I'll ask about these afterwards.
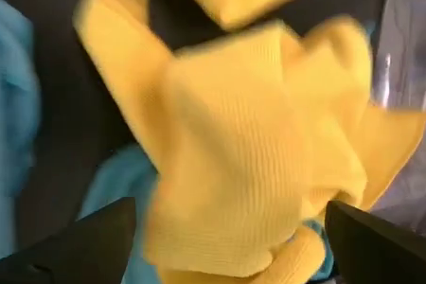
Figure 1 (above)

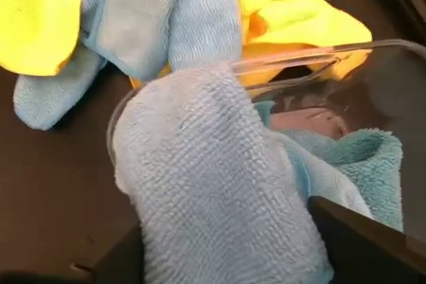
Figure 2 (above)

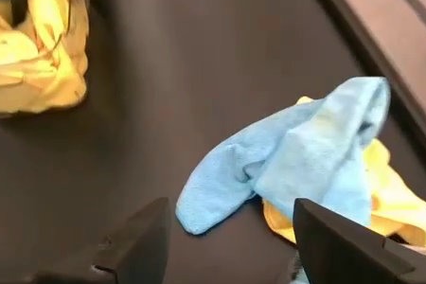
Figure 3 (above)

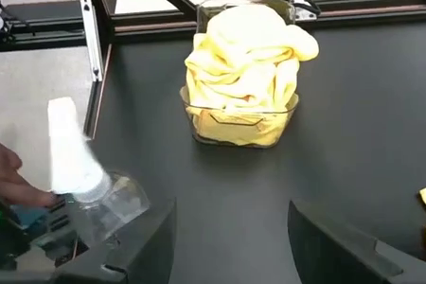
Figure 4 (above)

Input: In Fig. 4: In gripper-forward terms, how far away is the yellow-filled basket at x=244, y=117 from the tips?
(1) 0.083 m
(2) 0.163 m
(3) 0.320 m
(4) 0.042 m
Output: 3
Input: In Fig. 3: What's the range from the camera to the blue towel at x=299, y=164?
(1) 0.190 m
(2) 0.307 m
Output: 2
